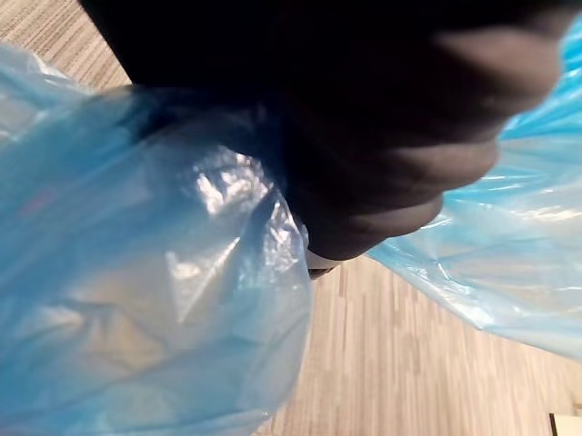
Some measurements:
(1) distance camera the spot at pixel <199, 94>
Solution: Along the camera's viewing axis, the spot at pixel <199, 94> is 3.4 inches out.
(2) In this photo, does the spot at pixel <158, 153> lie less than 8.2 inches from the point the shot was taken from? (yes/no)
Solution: yes
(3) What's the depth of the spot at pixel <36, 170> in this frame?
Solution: The estimated depth of the spot at pixel <36, 170> from the camera is 4.9 inches.
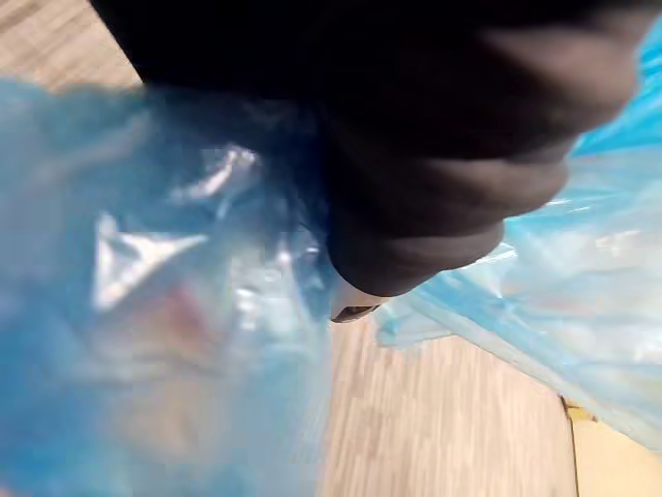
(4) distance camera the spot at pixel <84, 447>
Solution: Along the camera's viewing axis, the spot at pixel <84, 447> is 5.7 inches out.
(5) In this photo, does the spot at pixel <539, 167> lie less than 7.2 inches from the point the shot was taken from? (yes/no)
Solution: yes
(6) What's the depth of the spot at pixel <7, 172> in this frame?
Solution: The estimated depth of the spot at pixel <7, 172> from the camera is 6.4 inches.
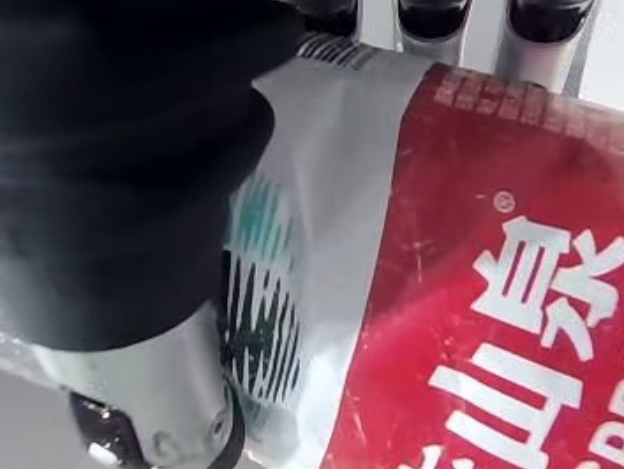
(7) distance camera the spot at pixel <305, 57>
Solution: Along the camera's viewing axis, the spot at pixel <305, 57> is 3.6 inches out.
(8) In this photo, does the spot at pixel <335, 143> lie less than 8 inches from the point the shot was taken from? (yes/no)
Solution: yes
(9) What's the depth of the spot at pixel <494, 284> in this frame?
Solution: The estimated depth of the spot at pixel <494, 284> from the camera is 2.9 inches.
